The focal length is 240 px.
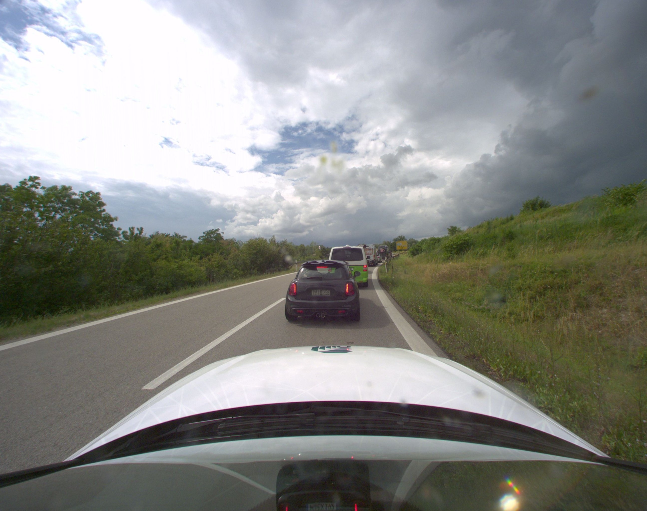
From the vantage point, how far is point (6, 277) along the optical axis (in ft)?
26.1

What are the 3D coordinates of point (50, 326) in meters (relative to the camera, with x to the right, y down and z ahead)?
(-6.30, 1.61, 5.49)

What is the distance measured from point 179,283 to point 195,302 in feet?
31.8

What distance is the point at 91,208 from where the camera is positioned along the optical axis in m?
17.5

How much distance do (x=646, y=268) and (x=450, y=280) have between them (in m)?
6.92

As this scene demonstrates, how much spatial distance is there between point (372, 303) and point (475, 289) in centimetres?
476

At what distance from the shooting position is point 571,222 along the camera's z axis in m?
15.2

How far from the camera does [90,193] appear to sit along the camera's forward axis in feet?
56.4

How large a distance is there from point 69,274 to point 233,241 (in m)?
70.0

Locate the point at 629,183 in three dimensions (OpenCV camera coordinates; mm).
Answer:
(20065, -4636, 16129)

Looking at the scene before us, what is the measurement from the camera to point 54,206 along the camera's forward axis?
16.8m

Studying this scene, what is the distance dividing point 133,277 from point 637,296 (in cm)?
1937

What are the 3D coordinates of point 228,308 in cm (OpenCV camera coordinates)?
(-296, 160, 719)

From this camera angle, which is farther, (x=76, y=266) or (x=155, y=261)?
(x=155, y=261)

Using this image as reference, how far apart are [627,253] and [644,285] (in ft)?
8.35

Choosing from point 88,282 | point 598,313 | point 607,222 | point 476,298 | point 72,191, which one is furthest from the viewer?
point 72,191

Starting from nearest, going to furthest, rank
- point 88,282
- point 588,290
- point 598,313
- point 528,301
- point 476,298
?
point 598,313 → point 588,290 → point 528,301 → point 476,298 → point 88,282

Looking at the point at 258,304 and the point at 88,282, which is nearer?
the point at 258,304

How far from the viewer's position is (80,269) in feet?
34.8

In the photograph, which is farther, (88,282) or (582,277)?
(88,282)

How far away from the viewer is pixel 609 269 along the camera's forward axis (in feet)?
20.3

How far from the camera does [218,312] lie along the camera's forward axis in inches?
269

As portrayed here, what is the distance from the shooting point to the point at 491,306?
7286 millimetres
